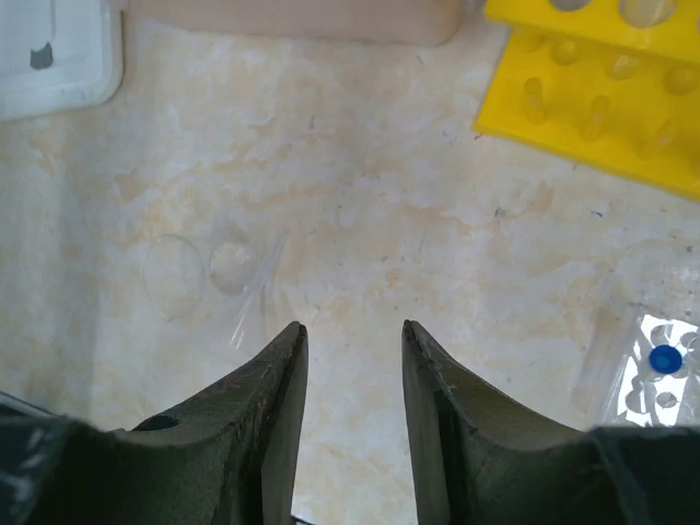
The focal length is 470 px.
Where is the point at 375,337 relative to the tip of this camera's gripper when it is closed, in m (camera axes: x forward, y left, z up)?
(0.197, -0.017, -0.033)

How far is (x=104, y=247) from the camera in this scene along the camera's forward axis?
0.450m

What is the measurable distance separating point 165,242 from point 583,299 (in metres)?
0.337

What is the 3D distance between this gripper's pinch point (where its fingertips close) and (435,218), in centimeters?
19.2

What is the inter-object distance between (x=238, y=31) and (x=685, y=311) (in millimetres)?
373

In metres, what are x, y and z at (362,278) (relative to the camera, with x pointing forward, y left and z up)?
(0.348, -0.010, -0.012)

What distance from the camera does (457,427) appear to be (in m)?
0.072

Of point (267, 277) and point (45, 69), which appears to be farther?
point (45, 69)

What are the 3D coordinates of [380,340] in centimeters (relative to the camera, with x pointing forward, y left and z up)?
(34.5, -2.2, -5.7)

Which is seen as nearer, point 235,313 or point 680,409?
point 680,409

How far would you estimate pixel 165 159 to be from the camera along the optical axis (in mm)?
416

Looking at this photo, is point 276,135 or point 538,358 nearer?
point 538,358

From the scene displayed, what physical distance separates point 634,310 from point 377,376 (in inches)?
6.93

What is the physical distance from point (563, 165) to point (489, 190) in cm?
4.8

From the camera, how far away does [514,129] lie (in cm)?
28.9

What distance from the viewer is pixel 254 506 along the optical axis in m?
0.076

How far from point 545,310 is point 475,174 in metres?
0.100

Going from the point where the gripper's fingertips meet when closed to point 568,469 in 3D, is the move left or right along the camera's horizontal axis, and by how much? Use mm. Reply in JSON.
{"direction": "right", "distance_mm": 17}

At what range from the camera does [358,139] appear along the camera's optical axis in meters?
0.344

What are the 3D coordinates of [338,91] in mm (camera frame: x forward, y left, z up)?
(349, 8, 126)

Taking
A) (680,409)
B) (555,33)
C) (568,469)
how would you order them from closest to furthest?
(568,469) → (555,33) → (680,409)

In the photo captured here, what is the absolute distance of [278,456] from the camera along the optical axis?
9.7 cm

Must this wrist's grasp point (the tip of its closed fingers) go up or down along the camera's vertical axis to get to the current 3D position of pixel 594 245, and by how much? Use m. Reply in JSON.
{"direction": "up", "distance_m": 0.032}

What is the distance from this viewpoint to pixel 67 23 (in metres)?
0.450

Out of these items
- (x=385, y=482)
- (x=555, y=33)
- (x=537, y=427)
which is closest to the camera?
(x=537, y=427)

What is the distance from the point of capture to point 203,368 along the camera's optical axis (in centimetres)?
41.1

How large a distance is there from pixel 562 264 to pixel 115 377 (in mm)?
405
